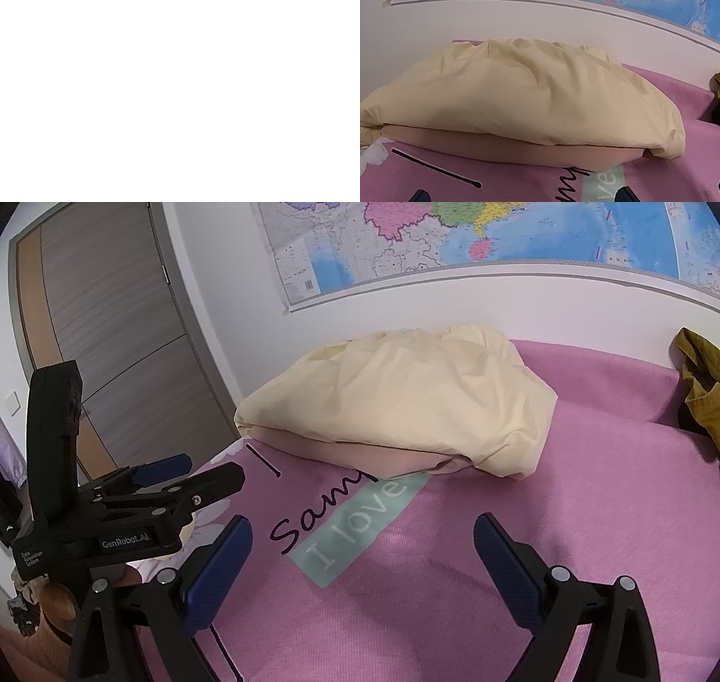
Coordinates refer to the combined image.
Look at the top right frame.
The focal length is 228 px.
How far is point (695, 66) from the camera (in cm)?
36.7
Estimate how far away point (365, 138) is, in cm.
31.8
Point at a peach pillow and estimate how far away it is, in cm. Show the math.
Pixel: (558, 154)
Endpoints: (510, 163), (513, 139)
Apparent size = sqrt((513 - 510)^2 + (163 - 139)^2) = 24 px
Physical size ≈ 2.7 cm
Depth = focal length * physical size / apparent size = 228 * 2.7 / 24 = 25.7 cm
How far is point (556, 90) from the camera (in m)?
0.24
